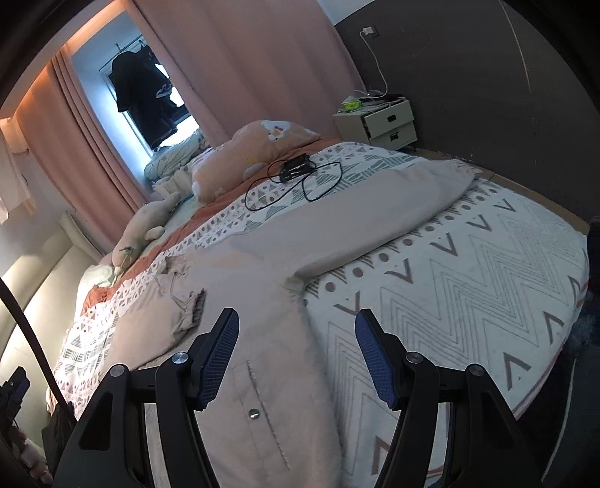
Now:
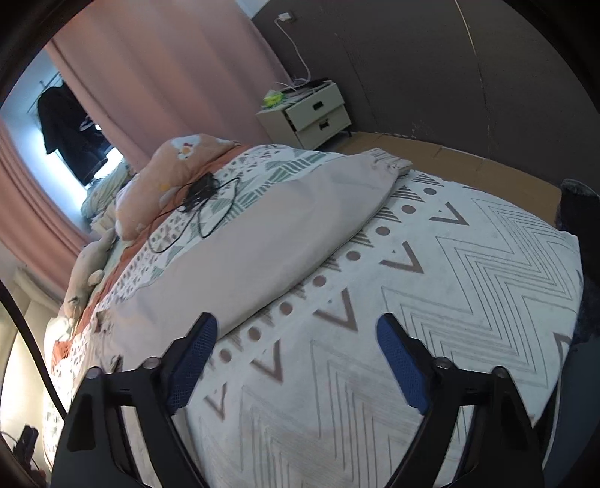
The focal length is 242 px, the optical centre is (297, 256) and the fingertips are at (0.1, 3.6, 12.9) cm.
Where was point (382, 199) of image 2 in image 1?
[465, 189]
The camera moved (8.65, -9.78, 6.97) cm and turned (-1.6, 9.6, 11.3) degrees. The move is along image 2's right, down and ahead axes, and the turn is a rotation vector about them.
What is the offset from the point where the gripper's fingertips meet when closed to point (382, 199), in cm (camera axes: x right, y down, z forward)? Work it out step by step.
In image 1: (465, 189)
Lens distortion: too large to triangulate
Estimated depth ~ 29.9 cm
Right of the camera ~ 11.3 cm
Down from the camera ~ -7.5 cm
From the fingertips = (right, down, depth) - fingertips = (11.3, -7.5, 29.9) - (0.1, 3.6, 12.9) = (11.2, -11.1, 17.0) cm
Between the fingers? no
